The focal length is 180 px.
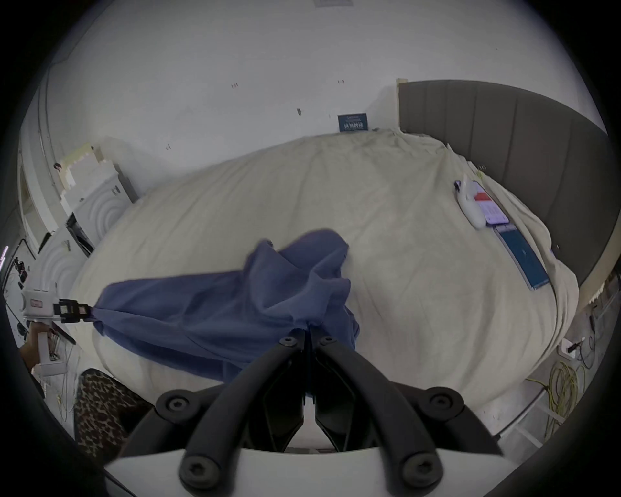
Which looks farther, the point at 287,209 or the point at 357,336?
the point at 287,209

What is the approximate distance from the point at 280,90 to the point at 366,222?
40.39 inches

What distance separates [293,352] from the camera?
7.7cm

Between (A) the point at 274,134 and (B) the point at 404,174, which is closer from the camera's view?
(B) the point at 404,174

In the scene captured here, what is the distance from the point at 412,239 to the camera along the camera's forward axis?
26.7cm

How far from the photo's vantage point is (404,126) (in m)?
0.754

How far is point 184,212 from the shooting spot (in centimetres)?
50.7

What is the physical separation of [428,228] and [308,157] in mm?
516

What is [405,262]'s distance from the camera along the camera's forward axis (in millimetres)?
242

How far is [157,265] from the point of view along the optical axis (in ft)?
1.126

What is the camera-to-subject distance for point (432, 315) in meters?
0.181

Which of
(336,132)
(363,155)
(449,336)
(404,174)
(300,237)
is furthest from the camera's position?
(336,132)

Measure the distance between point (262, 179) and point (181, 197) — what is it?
399mm

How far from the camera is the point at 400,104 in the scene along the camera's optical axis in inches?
28.63

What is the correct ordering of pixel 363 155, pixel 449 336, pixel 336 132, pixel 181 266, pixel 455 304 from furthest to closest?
pixel 336 132 → pixel 363 155 → pixel 181 266 → pixel 455 304 → pixel 449 336

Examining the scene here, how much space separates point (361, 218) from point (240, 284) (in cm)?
23.4

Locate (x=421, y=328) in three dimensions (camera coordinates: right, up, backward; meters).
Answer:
(0.128, -0.093, -0.176)

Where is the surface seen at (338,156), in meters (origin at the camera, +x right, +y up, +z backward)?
(0.097, 0.321, -0.580)

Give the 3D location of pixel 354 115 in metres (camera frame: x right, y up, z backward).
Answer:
(0.266, 0.805, -0.901)

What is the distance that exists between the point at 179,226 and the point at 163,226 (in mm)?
101

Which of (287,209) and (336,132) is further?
(336,132)

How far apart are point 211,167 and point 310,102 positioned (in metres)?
0.728

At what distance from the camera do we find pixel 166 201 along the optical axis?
67.9cm
